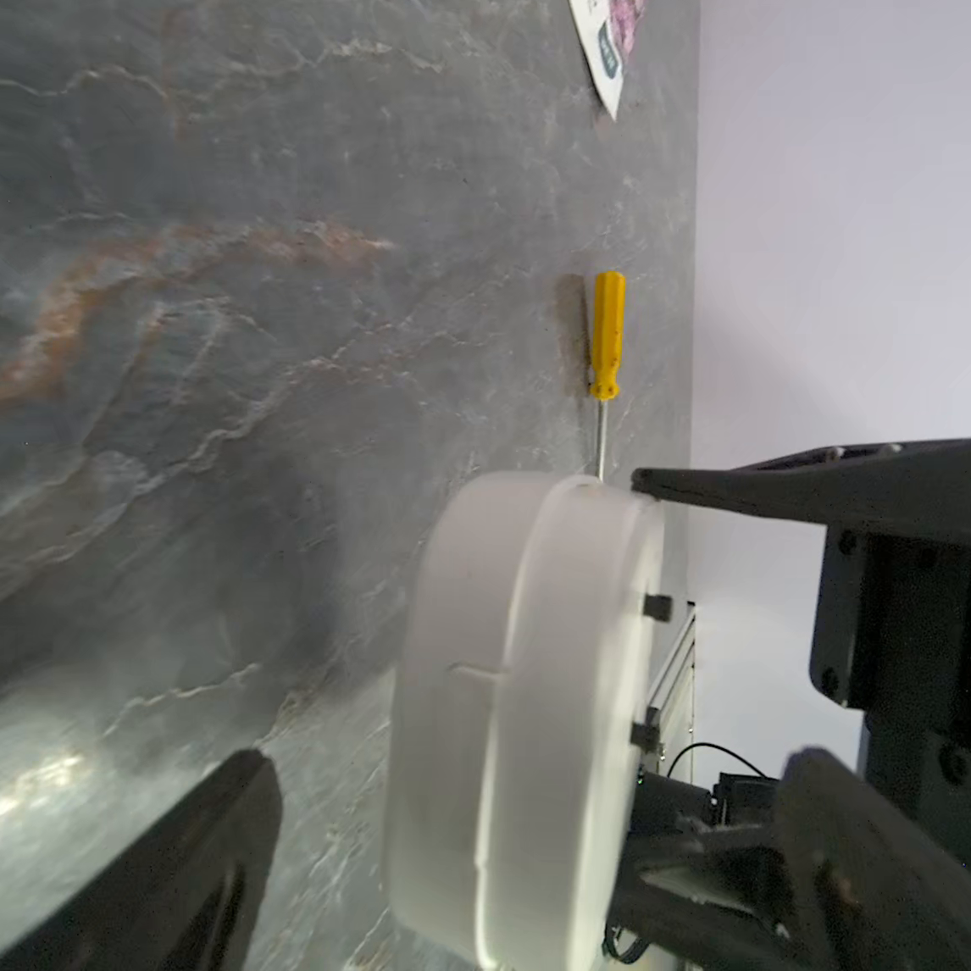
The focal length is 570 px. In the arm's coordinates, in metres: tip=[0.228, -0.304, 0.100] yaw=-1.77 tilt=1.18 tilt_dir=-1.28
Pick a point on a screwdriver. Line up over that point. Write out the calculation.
Screwdriver: pixel (612, 284)
Spot straight below the gripper: (198, 693)
Offset right in the picture ≈ 0.229 m
Offset up in the picture ≈ 0.138 m
Picture right, in the arm's axes = (cos(yaw), sin(yaw)) = (cos(-1.77), sin(-1.77)) = (-0.198, -0.980)
Picture up, in the arm's axes = (-sin(yaw), cos(yaw)) = (0.980, -0.198)
Move = offset right × picture right + offset up × picture up = 0.229 × (-0.198, -0.980) + 0.138 × (0.980, -0.198) = (0.090, -0.252) m
New position = tip + move = (0.228, -0.304) + (0.090, -0.252) = (0.318, -0.556) m
Distance to move = √(0.090² + (-0.252)²) = 0.268 m
Already lined up (within 0.02 m)? 0.268 ≥ 0.02, so no
